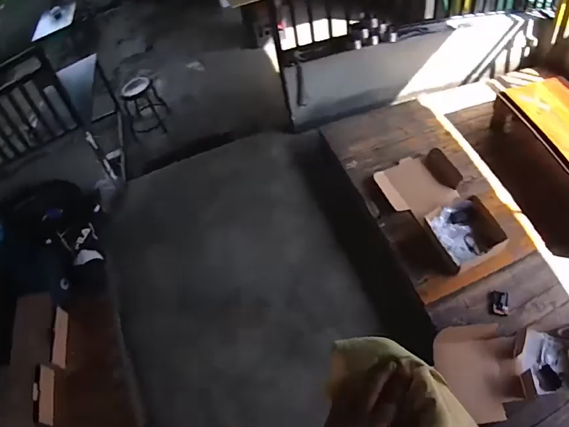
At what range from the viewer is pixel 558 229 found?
1497 mm

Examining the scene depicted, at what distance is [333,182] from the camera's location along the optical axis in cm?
189.3

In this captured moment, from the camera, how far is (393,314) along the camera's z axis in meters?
1.52

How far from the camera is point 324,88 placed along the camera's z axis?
6.570 feet

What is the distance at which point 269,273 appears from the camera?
5.904ft

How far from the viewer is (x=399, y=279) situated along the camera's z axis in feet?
5.12

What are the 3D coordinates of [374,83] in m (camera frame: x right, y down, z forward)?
(0.458, -0.682, 2.021)

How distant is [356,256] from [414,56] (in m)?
1.12

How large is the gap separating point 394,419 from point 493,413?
3.398 ft

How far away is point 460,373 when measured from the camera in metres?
1.29

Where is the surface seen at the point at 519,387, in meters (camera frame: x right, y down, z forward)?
(0.847, 0.618, 1.200)

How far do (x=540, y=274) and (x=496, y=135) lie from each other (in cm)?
74.1

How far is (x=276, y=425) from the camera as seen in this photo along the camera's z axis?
4.659ft

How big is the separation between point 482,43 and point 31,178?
2.59 metres

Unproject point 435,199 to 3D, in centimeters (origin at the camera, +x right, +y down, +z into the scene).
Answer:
(64.0, -6.8, 165.7)

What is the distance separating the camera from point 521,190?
163.1cm
